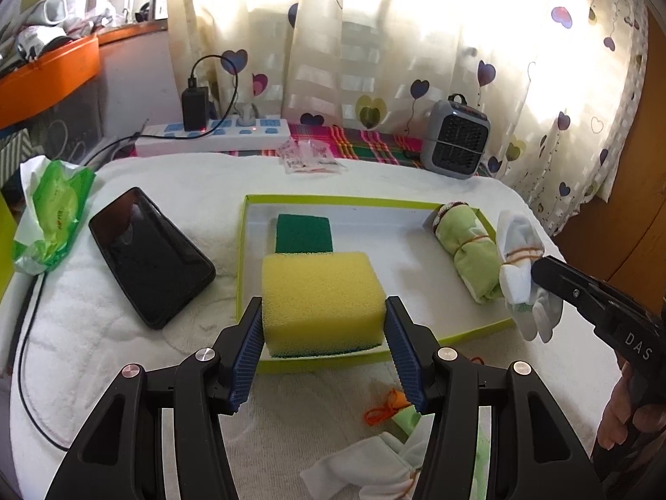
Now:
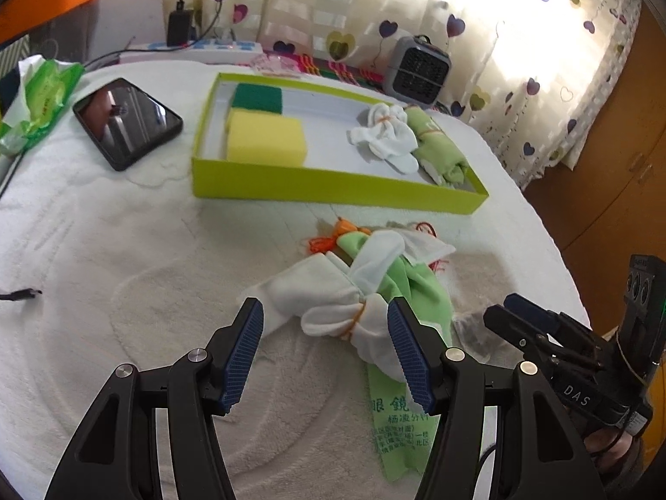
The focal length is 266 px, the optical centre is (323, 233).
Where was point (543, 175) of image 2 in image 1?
[579, 211]
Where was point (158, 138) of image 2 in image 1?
[190, 291]
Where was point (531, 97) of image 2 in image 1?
[562, 133]
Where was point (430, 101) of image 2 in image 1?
[471, 171]
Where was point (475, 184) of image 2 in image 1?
hidden
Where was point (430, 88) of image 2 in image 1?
[470, 157]
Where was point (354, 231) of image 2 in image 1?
[408, 404]
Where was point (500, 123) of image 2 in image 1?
[535, 166]
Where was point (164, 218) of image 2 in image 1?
hidden
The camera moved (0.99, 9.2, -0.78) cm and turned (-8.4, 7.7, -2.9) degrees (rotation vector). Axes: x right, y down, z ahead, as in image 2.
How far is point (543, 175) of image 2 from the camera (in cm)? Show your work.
Same point in image 1: (579, 211)
Lens distortion: too large to triangulate
Estimated depth ≈ 75.7 cm
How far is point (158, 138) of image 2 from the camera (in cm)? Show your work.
Same point in image 1: (190, 291)
Lens distortion: too large to triangulate
Estimated depth ≈ 18.0 cm
